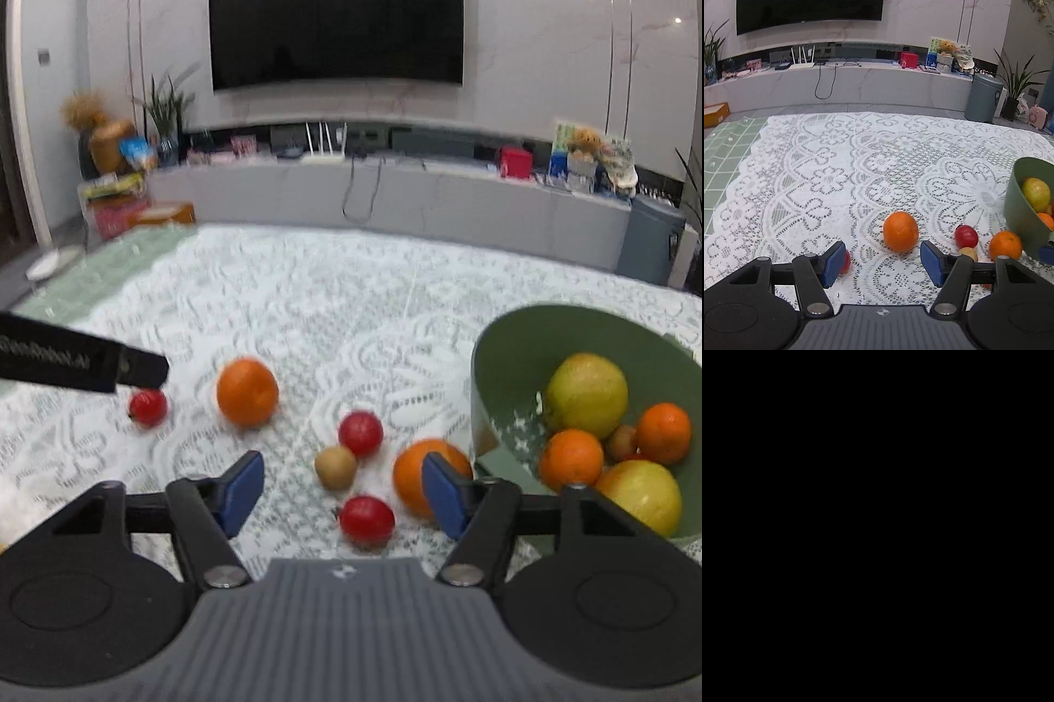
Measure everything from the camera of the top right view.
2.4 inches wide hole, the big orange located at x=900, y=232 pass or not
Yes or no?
Yes.
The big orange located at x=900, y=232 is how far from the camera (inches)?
9.5
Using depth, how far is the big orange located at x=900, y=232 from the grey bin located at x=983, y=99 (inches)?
65.0
